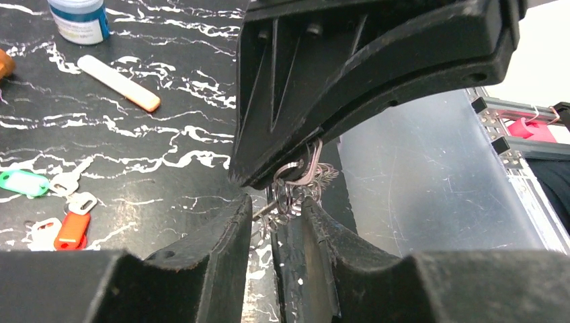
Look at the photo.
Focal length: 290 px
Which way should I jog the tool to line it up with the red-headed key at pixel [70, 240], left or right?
left
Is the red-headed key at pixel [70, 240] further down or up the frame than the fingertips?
down
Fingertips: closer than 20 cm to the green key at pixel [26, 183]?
no
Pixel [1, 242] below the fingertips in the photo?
yes
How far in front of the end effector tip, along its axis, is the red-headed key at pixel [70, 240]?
about 4.3 cm
